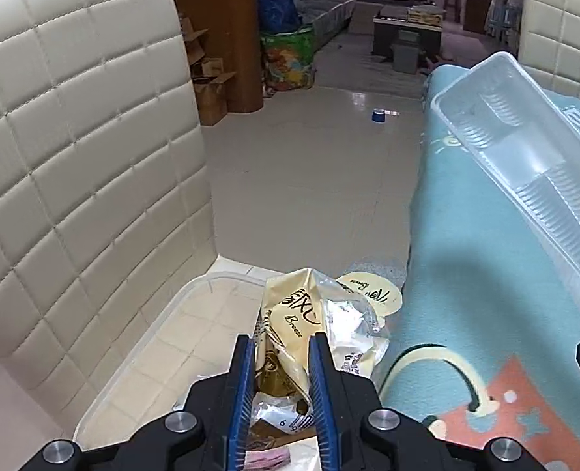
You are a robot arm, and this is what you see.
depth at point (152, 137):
45.0 centimetres
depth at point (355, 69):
291.1 centimetres
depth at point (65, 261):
36.7 centimetres
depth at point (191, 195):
54.8 centimetres
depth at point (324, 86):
261.8 centimetres
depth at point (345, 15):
380.6 centimetres
